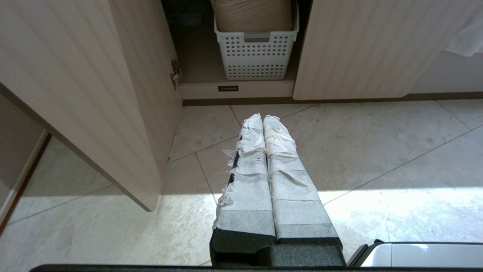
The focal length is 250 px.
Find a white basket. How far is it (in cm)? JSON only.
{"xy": [255, 61], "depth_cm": 82.2}
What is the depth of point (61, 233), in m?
0.691
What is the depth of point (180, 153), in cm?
82.8
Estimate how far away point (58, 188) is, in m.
0.765
